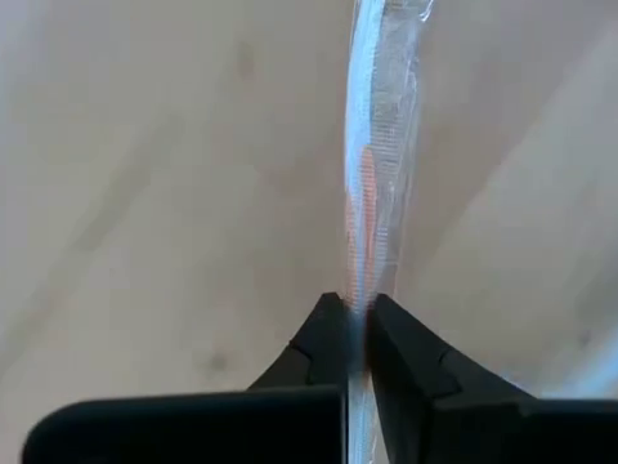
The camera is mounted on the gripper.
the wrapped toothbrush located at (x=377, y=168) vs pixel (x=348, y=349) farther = The wrapped toothbrush located at (x=377, y=168).
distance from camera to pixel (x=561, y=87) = 12.2 centimetres.
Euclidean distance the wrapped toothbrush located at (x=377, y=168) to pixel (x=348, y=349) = 6.7 centimetres.
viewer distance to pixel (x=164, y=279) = 13.2 centimetres.
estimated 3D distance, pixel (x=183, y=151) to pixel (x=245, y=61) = 3.3 centimetres.
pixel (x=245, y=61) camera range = 12.6 centimetres.
